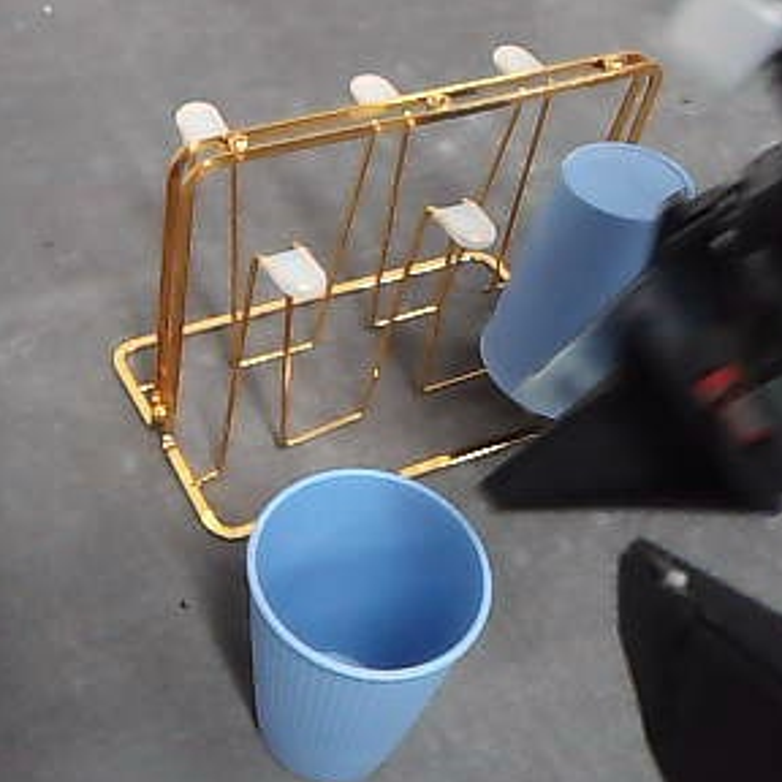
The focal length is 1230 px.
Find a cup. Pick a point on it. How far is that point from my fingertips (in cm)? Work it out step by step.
Where the fingertips would meet: at (269, 587), depth ≈ 13.3 cm
Cup: at (367, 566), depth ≈ 47.0 cm
Forward = object depth - fingertip depth = 47.0 - 13.3 = 33.7 cm
Right of the fingertips ≈ 3.7 cm
Down from the fingertips ≈ 6.0 cm
Straight-line distance = √(forward² + right² + down²) = √(33.7² + 3.7² + 6.0²) = 34.4 cm
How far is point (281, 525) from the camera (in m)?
0.44
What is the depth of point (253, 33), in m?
0.83
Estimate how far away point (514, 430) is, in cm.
61.2
